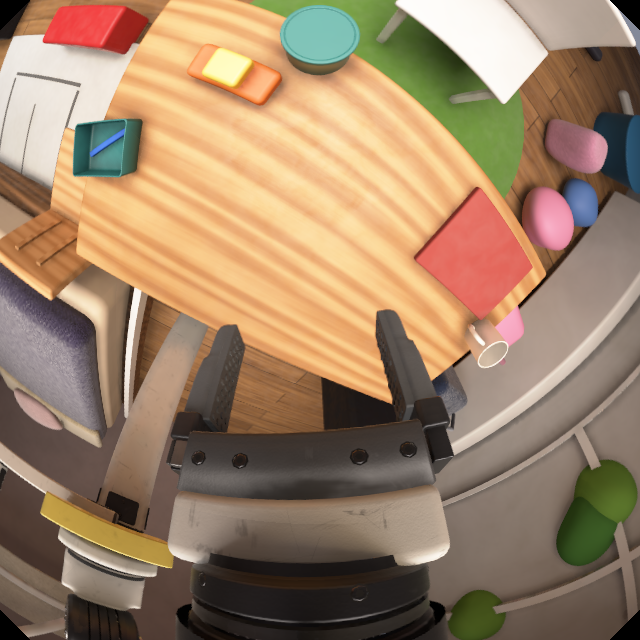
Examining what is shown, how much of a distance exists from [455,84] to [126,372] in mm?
1893

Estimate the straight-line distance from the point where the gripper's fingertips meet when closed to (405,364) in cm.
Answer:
5.4

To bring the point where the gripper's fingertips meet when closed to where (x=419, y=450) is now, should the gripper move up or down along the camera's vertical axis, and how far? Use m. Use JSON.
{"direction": "down", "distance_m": 0.029}

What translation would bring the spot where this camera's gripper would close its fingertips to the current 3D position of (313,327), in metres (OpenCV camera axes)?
(-0.008, 0.011, 0.428)

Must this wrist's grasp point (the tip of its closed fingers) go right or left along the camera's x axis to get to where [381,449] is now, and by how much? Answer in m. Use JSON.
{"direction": "right", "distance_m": 0.022}

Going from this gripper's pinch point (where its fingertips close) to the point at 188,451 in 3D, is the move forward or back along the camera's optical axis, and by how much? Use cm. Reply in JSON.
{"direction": "back", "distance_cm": 6.8}

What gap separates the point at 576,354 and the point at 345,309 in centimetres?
119.8

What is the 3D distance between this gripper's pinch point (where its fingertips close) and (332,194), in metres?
0.332

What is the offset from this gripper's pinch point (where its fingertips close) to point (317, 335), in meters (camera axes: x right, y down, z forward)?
(0.001, 0.029, 0.442)

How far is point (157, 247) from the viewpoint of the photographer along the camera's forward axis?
0.422m

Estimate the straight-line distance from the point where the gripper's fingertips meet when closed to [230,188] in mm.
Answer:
355

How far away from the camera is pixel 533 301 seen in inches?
43.13

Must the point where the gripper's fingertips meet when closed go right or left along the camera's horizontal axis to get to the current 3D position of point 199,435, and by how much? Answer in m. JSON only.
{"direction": "left", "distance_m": 0.030}

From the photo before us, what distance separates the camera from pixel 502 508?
34.70 inches

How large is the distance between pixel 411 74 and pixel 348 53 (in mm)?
703

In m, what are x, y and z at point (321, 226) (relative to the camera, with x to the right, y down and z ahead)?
(0.003, -0.159, 0.422)

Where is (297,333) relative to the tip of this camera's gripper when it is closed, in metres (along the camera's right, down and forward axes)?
(-0.043, 0.025, 0.437)

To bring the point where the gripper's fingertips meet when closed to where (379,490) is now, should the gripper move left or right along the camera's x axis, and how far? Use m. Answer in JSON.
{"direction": "right", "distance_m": 0.021}

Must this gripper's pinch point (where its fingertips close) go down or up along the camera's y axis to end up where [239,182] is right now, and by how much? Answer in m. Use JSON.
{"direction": "up", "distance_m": 0.227}

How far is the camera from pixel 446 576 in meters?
0.846
